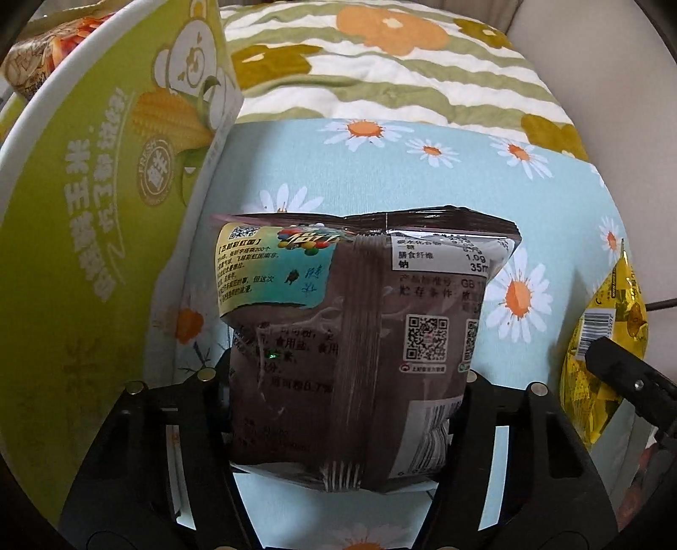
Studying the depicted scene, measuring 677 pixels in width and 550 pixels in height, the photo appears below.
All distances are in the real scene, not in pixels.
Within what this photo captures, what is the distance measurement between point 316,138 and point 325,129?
0.014 metres

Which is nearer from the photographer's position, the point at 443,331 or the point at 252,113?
the point at 443,331

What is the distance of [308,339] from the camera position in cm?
6.4

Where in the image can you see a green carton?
(105, 212)

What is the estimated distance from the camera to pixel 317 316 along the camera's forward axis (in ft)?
0.214

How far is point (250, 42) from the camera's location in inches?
18.38

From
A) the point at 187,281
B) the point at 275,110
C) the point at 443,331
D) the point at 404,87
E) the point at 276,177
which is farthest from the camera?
the point at 404,87

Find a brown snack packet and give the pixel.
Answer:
(347, 330)

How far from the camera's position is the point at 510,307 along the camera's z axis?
12.5 centimetres

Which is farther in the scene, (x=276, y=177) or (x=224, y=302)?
(x=276, y=177)

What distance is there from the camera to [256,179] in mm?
147

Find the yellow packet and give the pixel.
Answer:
[623, 310]

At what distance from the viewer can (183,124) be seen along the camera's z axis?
95 mm

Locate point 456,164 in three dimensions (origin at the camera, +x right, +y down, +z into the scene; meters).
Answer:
(0.079, -0.063, 0.155)

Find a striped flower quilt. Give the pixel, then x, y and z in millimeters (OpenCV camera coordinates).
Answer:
(381, 64), at (89, -400, 424)

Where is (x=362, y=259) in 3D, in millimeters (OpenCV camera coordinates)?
(6, 0, 69)

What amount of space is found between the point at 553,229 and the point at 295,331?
18.7 cm

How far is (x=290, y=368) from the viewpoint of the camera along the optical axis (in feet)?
0.204

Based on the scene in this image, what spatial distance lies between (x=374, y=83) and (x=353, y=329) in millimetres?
507

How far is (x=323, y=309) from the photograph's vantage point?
66 mm

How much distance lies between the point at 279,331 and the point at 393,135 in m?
0.158
